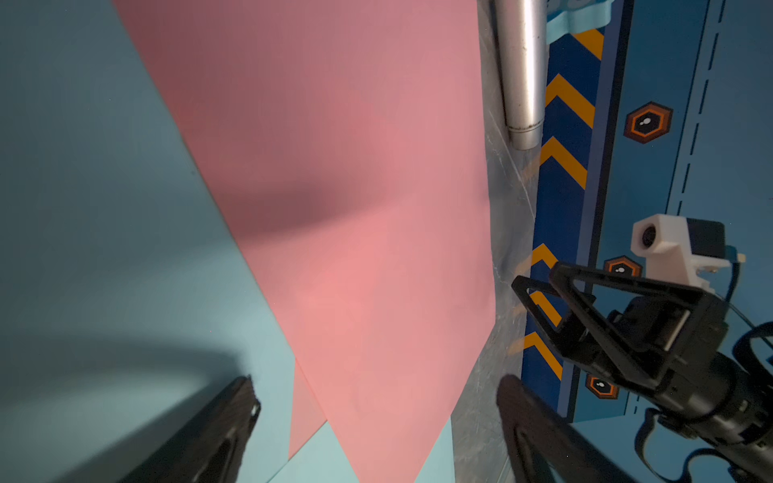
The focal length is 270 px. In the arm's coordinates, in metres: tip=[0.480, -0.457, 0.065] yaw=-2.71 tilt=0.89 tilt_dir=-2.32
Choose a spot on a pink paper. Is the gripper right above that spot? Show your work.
Pink paper: at (307, 421)
Going straight down, the gripper lands at: (310, 347)
Offset right in the image ≈ -0.003 m
Offset up in the image ≈ -0.034 m
Image right, in the arm's axes = (cos(yaw), sin(yaw)) = (cos(-2.71), sin(-2.71)) = (-0.908, -0.418)
Image up, in the arm's axes = (-sin(yaw), cos(yaw)) = (0.418, -0.908)
Move = offset right × image right + offset up × image up = -0.003 × (-0.908, -0.418) + (-0.034) × (0.418, -0.908) = (-0.011, 0.032) m
New position = tip + move = (0.480, -0.457) + (-0.011, 0.032) = (0.469, -0.425) m
Length of the move = √((-0.011)² + 0.032²) = 0.034 m
Lined up (within 0.02 m)? 0.034 ≥ 0.02, so no
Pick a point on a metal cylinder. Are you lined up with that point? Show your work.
Metal cylinder: at (521, 15)
Going straight down, the gripper lands at: (310, 347)
Offset right in the image ≈ 0.169 m
Offset up in the image ≈ 0.180 m
Image right, in the arm's axes = (cos(yaw), sin(yaw)) = (cos(-2.71), sin(-2.71)) = (-0.908, -0.418)
Image up, in the arm's axes = (-sin(yaw), cos(yaw)) = (0.418, -0.908)
Move = offset right × image right + offset up × image up = 0.169 × (-0.908, -0.418) + 0.180 × (0.418, -0.908) = (-0.078, -0.234) m
New position = tip + move = (0.480, -0.457) + (-0.078, -0.234) = (0.402, -0.691) m
Length of the move = √((-0.078)² + (-0.234)²) = 0.247 m
Lined up (within 0.02 m)? 0.247 ≥ 0.02, so no
